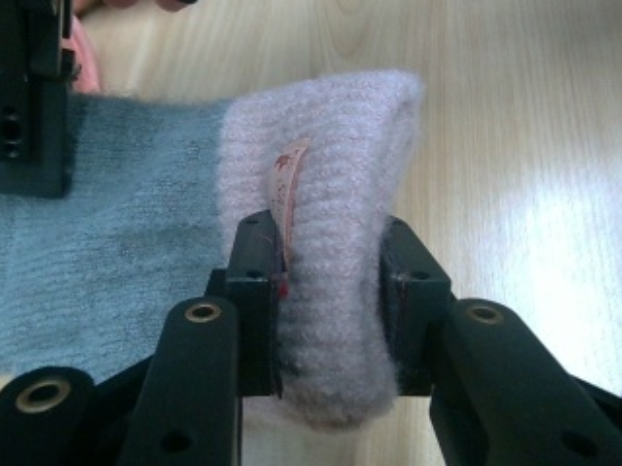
What depth would a depth sensor at the camera report for point column 451, row 259 in centimeters?

roughly 16.1 cm

How long would a straight line from point column 308, row 239 to point column 234, row 325 be in centimeters?

roughly 3.0 cm

Which is the closer of the two, point column 611, row 249 or point column 391, row 338?

point column 391, row 338

What is the distance between the camera and point column 234, row 325 in centimeters?

roughly 6.7 cm

In the actual world, point column 611, row 249 is how far from point column 166, row 224 in centimeters?

roughly 14.7 cm

